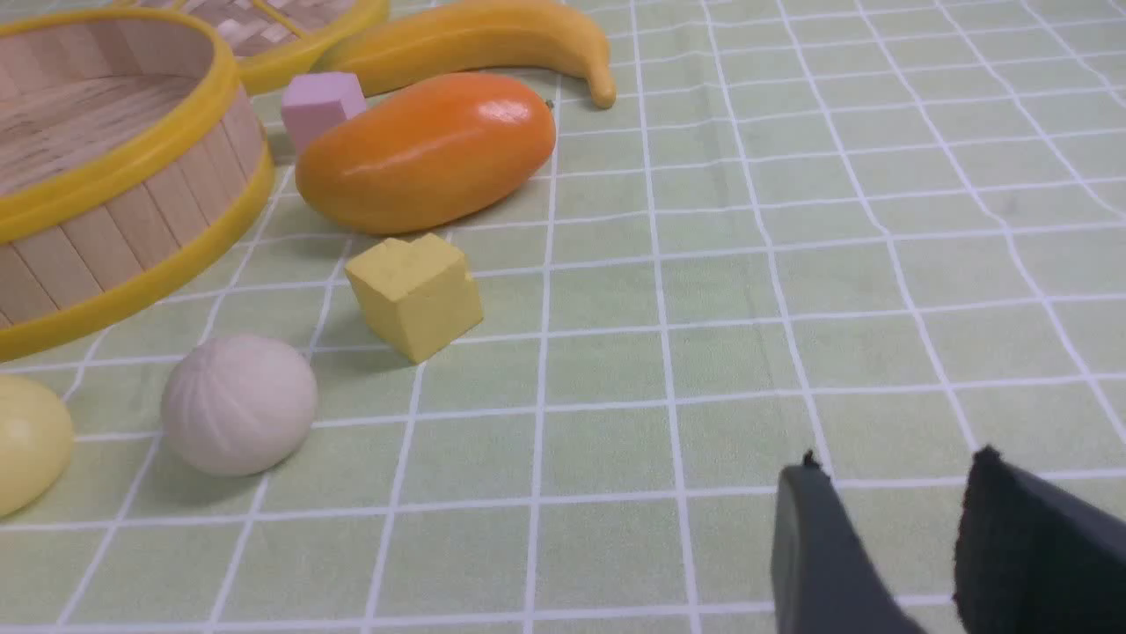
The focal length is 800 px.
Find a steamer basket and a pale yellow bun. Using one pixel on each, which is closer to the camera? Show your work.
Steamer basket: at (113, 220), depth ~ 33.6 cm
Pale yellow bun: at (25, 445), depth ~ 26.9 cm
Comparison: 26.9 < 33.6
Closer: pale yellow bun
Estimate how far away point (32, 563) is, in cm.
26.6
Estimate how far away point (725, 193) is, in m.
0.382
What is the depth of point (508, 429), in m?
0.289
